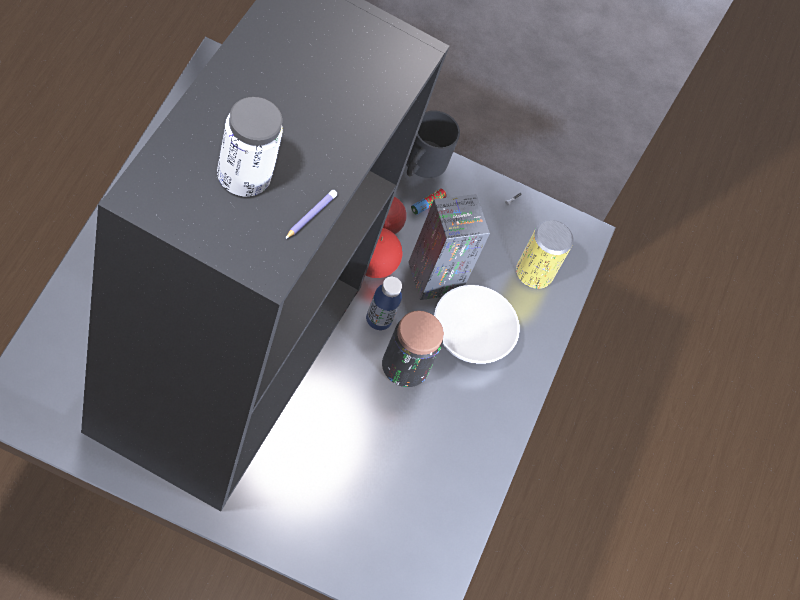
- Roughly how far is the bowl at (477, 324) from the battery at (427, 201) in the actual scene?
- 0.24 metres
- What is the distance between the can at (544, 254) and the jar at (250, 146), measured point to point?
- 0.89 metres
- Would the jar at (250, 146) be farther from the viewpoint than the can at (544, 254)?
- No
